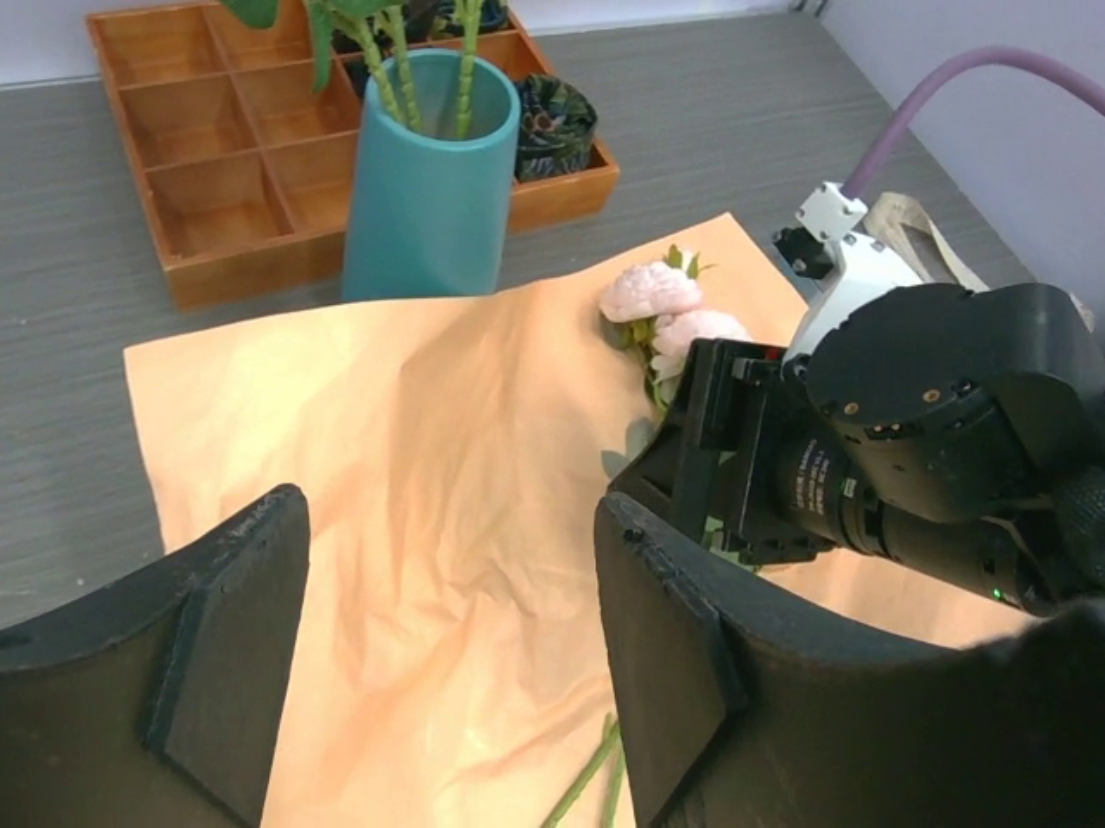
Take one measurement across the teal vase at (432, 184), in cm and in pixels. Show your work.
Actual size ≈ 11.9 cm
Edge pixels: (418, 297), (449, 51)
Size in pixels = √((449 − 418)² + (297 − 51)²) = 248 px
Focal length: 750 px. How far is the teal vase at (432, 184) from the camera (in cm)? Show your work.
Depth = focal length × actual size ÷ size in pixels = 750 × 11.9 ÷ 248 = 36.0 cm
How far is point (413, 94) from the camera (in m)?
0.358
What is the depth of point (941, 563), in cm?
26.0
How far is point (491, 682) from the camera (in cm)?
42.2
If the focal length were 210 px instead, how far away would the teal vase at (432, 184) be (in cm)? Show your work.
Depth = focal length × actual size ÷ size in pixels = 210 × 11.9 ÷ 248 = 10.1 cm
